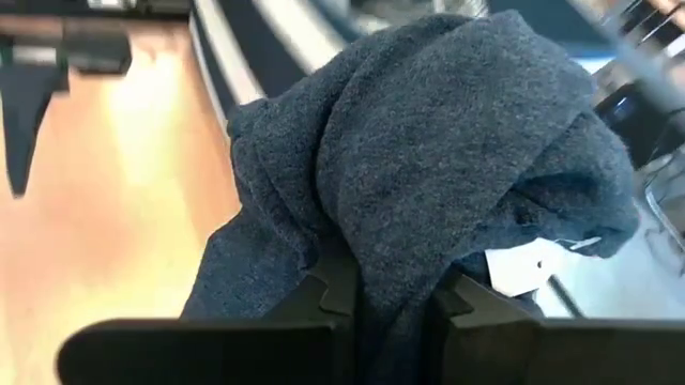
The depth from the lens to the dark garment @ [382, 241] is 7.6 cm.
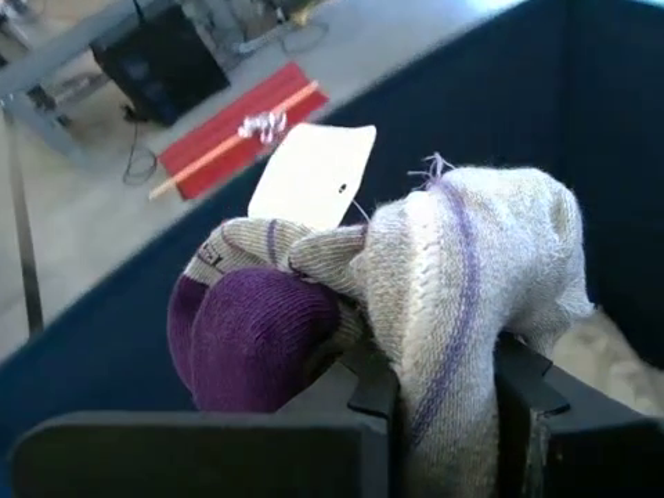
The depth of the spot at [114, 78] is 224.0 cm.
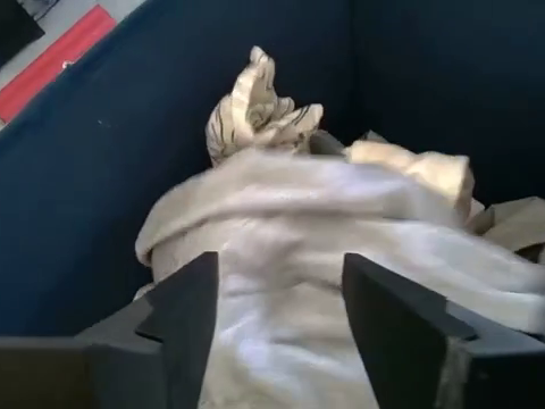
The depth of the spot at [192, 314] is 7.4 cm.
